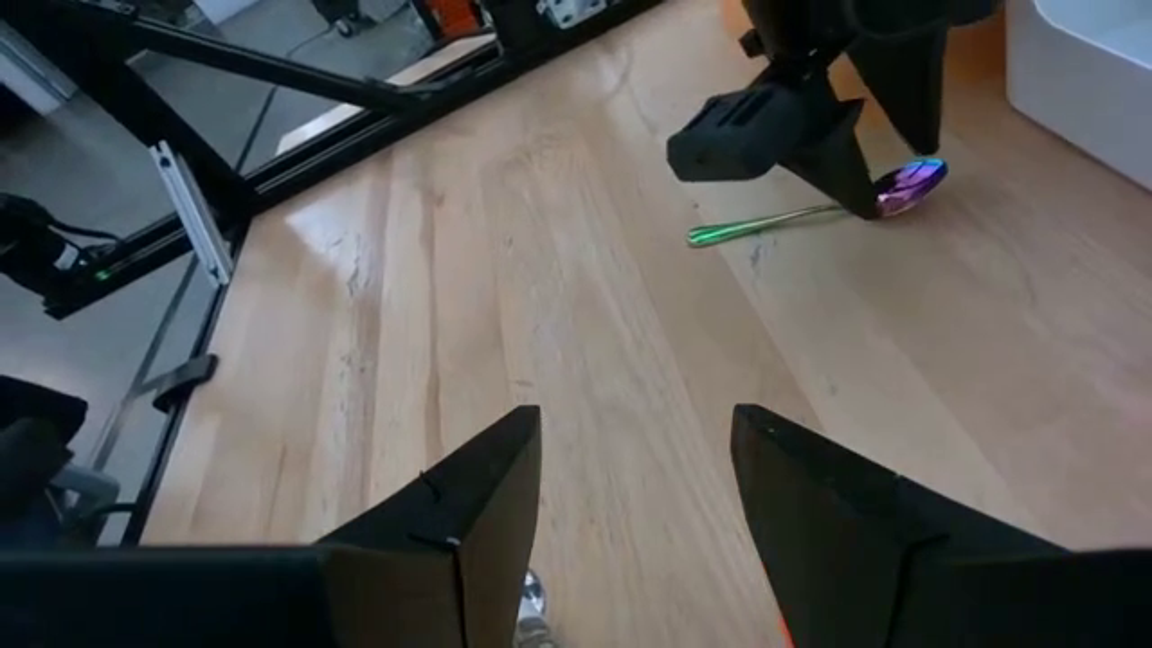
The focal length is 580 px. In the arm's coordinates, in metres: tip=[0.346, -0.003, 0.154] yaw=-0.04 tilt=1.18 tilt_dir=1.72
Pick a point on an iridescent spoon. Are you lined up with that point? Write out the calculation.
Iridescent spoon: at (906, 186)
Going straight down, the gripper lands at: (780, 647)
Gap right in the picture: about 0.114 m
Gap up in the picture: about 0.189 m
Picture right, in the arm's axes = (cos(yaw), sin(yaw)) = (cos(-0.04), sin(-0.04)) = (0.999, -0.040)
Picture up, in the arm's axes = (-sin(yaw), cos(yaw)) = (0.040, 0.999)
Move = gap right * picture right + gap up * picture up = 0.114 * (0.999, -0.040) + 0.189 * (0.040, 0.999) = (0.121, 0.184) m
Target = tip + move = (0.346, -0.003) + (0.121, 0.184) = (0.467, 0.181) m
Distance to move = sqrt(0.121^2 + 0.184^2) = 0.220 m
Lined up (within 0.02 m)? 0.220 >= 0.02, so no
